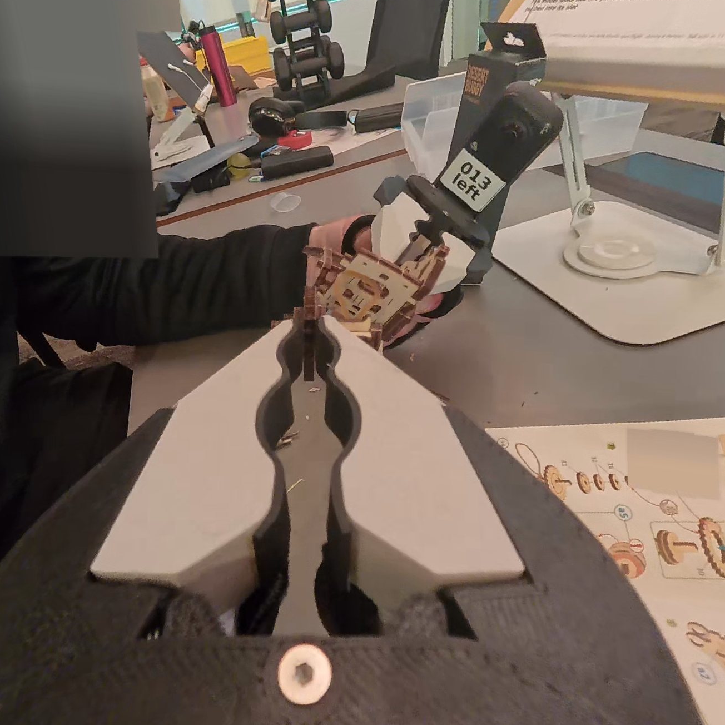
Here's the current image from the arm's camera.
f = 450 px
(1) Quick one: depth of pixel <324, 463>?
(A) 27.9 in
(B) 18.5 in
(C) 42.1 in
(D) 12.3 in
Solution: D
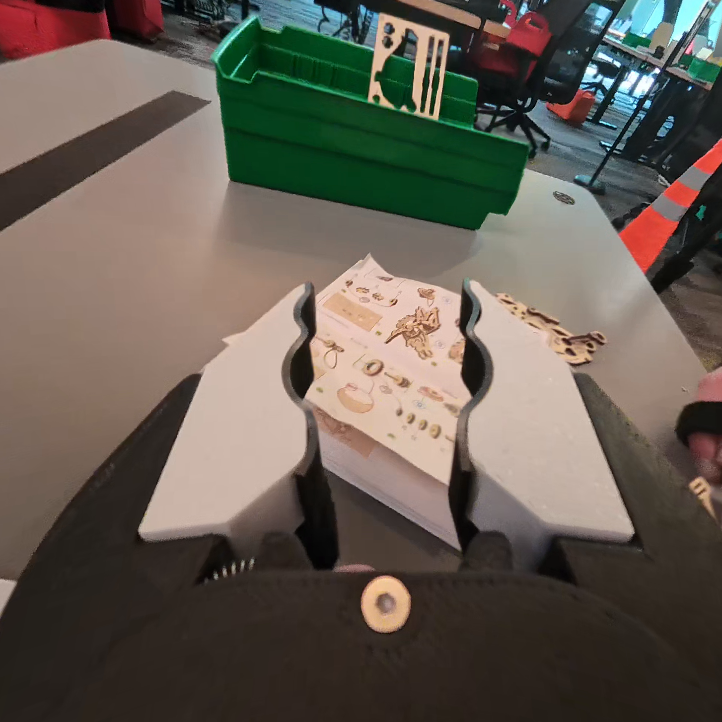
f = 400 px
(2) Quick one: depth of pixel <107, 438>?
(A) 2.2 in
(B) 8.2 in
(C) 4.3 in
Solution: B
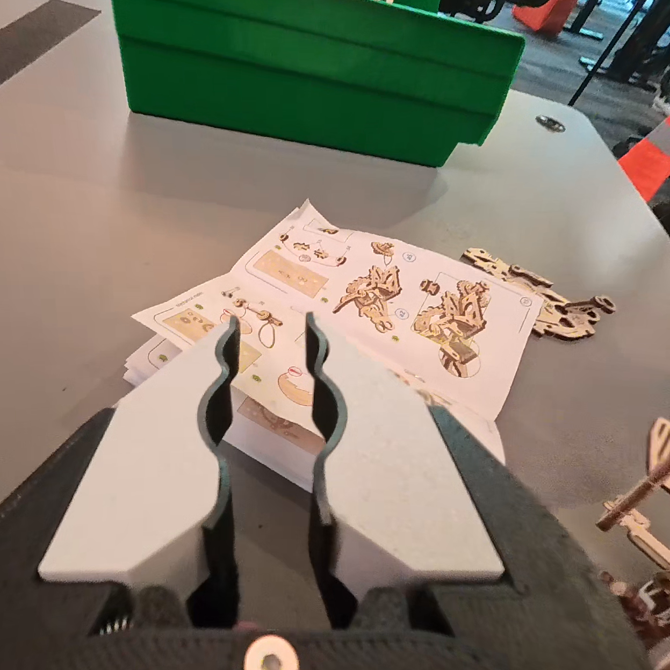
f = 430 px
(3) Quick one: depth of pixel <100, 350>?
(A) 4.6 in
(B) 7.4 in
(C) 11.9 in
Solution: B
